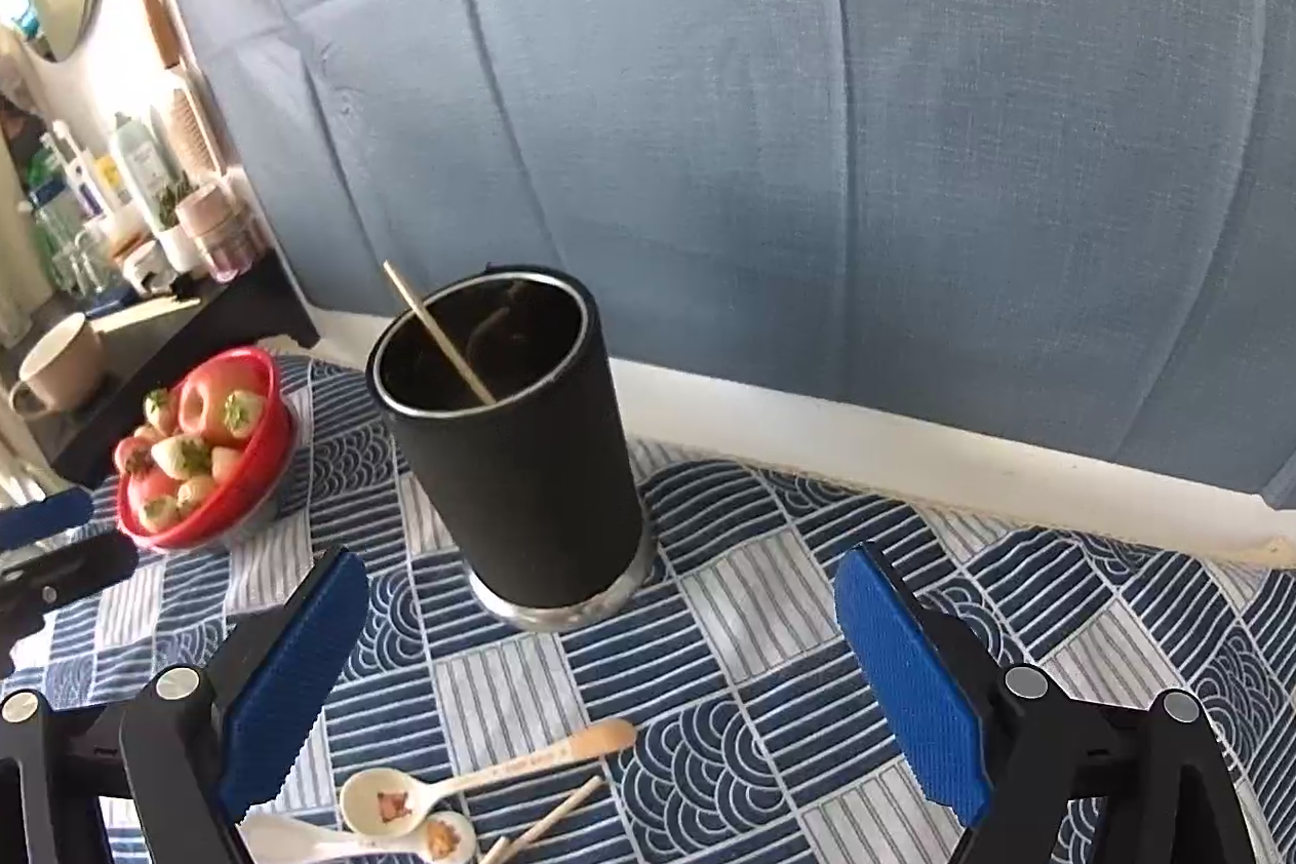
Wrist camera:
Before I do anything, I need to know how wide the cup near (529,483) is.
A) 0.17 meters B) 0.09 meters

B) 0.09 meters

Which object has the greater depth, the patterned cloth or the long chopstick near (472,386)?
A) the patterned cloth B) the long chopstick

B) the long chopstick

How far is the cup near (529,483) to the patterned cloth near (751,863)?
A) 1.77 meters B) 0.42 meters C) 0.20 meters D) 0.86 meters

C) 0.20 meters

